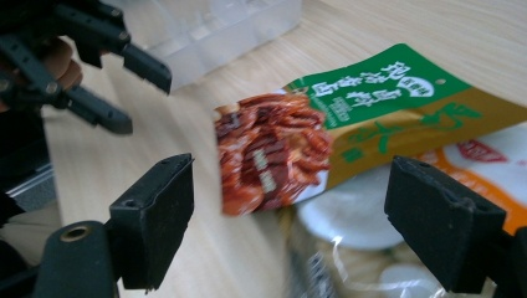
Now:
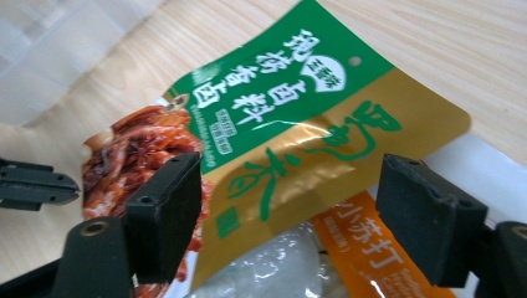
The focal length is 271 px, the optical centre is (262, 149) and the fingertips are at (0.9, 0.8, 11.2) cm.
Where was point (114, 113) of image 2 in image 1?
[241, 94]
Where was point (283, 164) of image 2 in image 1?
[389, 130]
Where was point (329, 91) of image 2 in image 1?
[421, 96]
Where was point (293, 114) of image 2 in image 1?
[394, 105]
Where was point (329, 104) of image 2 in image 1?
[422, 103]
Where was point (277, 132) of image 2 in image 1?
[383, 113]
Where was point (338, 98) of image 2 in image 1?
[429, 100]
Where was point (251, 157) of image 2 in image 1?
[363, 125]
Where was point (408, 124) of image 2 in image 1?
[487, 114]
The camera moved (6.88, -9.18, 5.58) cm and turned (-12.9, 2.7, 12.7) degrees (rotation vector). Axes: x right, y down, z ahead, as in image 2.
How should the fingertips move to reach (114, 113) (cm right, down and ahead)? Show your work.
In image 1: (241, 94)
Lens distortion: small
With the camera's turn undone = (241, 94) rotated by (12.9, -2.7, -12.7) degrees = (206, 34)
Shift in x = 206 - 114 = 92 px
Pixels from centre = 206 - 262 = -56 px
Depth = (focal length × move right - pixels from centre × move ahead) / shift = (271 × 6.88 - (-56) × 5.58) / 92 = (1864.48 - (-312.48)) / 92 = 2176.96 / 92 = 23.7 cm
Right of the camera = (x - centre x) × depth / focal length = (114 - 262) × 23.7 / 271 = -12.9 cm
Down from the camera = (y - centre y) × depth / focal length = (113 - 149) × 23.7 / 271 = -3.1 cm
Offset = (right, down, depth) - fingertips = (-12.9, -3.1, 23.7) - (0.9, 0.8, 11.2) = (-13.8, -3.9, 12.5) cm
Between the fingers? no
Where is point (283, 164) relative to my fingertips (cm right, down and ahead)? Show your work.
In image 1: (389, 130)
Lens distortion: small
With the camera's turn undone = (389, 130) rotated by (12.9, -2.7, -12.7) degrees = (366, 41)
Shift in y = 41 - 164 = -123 px
Pixels from centre = 41 - 149 = -108 px
Depth = (focal length × move down - pixels from centre × move ahead) / shift = (271 × (-9.18) - (-108) × 5.58) / (-123) = (-2487.78 - (-602.64)) / (-123) = -1885.14 / (-123) = 15.3 cm
Right of the camera = (x - centre x) × depth / focal length = (283 - 262) × 15.3 / 271 = 1.2 cm
Down from the camera = (y - centre y) × depth / focal length = (164 - 149) × 15.3 / 271 = 0.8 cm
Offset = (right, down, depth) - fingertips = (1.2, 0.8, 15.3) - (0.9, 0.8, 11.2) = (0.3, 0.0, 4.1) cm
Between the fingers? no
